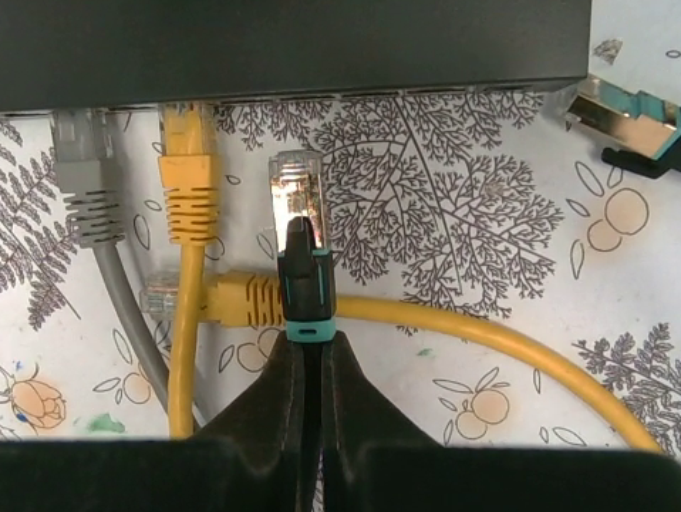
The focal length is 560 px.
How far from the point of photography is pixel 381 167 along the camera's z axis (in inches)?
5.57

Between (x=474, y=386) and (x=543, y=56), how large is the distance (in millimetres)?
83

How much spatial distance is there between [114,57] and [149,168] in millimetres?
35

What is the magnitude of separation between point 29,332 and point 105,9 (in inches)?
3.92

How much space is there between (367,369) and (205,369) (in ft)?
0.15

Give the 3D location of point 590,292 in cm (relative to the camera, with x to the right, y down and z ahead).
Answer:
(6.2, 0.9, 14.0)

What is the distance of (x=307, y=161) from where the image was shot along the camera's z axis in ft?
0.40

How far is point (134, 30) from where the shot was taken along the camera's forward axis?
0.12m

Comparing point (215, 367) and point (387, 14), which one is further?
point (215, 367)

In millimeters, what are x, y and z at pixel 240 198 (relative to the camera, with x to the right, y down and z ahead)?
(-26, -15, 148)

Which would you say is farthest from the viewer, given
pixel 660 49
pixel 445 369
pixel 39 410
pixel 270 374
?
pixel 39 410

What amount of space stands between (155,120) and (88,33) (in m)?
0.03

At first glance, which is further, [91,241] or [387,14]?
[91,241]

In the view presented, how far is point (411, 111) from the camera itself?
13.8 cm

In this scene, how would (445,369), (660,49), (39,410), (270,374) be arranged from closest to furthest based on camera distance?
(270,374)
(660,49)
(445,369)
(39,410)

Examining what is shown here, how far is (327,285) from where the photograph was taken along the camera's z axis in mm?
126

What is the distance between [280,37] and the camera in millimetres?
115

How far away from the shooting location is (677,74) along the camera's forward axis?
12.9 cm

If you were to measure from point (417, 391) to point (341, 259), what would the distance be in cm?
4.2

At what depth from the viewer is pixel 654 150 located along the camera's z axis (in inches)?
4.69

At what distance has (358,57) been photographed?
114 millimetres

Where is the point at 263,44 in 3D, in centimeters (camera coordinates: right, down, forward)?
(-1.6, -4.4, 11.6)
